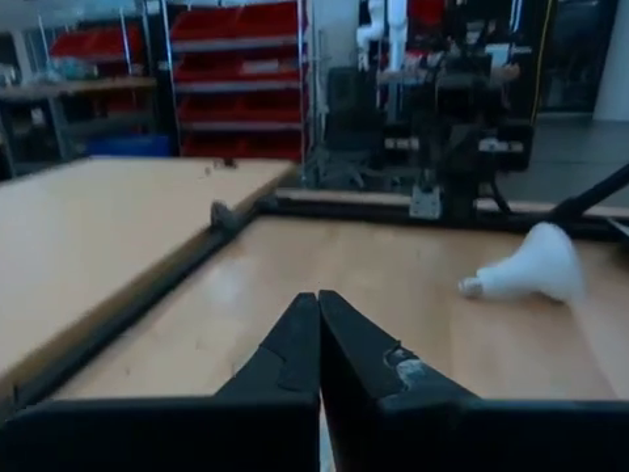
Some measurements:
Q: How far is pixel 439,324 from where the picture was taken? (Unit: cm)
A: 46.3
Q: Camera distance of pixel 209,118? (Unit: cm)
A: 378.2
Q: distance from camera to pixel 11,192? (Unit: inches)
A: 41.7
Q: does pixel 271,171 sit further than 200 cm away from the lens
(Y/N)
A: N
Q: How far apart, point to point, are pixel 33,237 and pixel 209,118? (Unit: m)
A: 3.271
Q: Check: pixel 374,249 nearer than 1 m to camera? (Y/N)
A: Y
